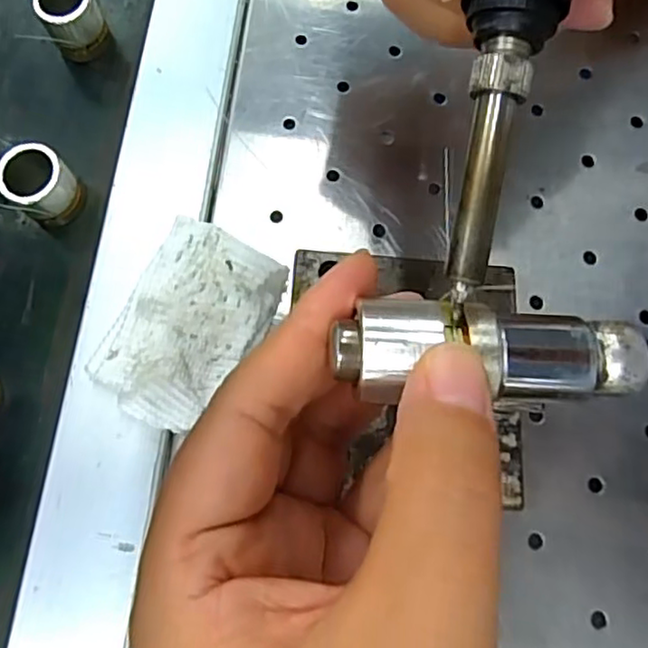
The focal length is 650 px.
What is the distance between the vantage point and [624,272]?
26.2cm

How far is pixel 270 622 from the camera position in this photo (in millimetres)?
129

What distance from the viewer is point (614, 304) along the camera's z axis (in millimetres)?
264

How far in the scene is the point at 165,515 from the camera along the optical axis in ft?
0.455

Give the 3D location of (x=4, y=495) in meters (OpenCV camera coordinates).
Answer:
(-0.112, 0.058, 0.231)

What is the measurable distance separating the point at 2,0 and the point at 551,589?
0.310 meters

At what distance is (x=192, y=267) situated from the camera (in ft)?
0.758

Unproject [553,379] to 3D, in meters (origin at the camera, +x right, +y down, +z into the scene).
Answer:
(0.048, 0.010, 0.147)

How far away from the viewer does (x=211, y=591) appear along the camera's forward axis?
0.131 meters

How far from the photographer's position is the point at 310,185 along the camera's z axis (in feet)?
1.260

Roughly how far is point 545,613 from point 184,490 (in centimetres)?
14.8

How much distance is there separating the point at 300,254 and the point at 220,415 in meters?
0.096

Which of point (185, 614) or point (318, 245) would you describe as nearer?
point (185, 614)

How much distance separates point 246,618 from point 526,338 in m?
0.080

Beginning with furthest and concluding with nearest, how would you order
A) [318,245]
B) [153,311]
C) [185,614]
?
[318,245] > [153,311] > [185,614]

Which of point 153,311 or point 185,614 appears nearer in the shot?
point 185,614

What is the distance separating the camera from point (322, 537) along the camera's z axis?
0.169 meters

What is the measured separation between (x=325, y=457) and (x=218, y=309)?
0.238 feet

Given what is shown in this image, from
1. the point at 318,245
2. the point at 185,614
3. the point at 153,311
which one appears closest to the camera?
the point at 185,614

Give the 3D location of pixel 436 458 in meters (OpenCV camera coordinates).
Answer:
(0.019, 0.022, 0.124)

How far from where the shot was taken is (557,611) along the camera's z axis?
0.771ft

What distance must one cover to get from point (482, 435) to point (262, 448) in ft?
0.153
